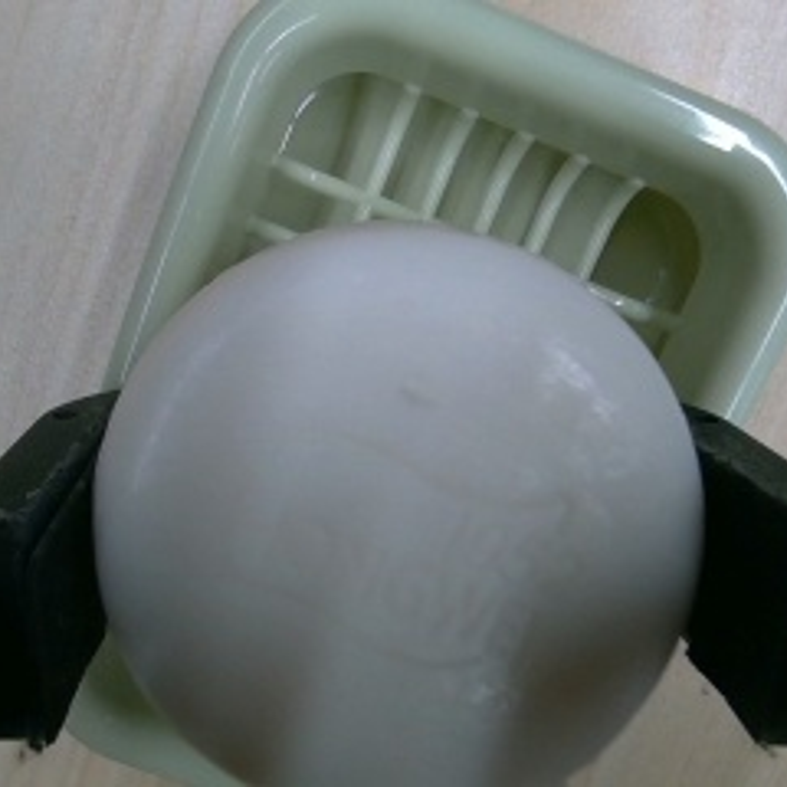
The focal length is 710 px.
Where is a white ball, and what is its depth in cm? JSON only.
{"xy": [401, 493], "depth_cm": 6.6}
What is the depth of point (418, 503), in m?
0.066
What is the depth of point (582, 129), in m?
0.096
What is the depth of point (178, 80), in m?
0.120
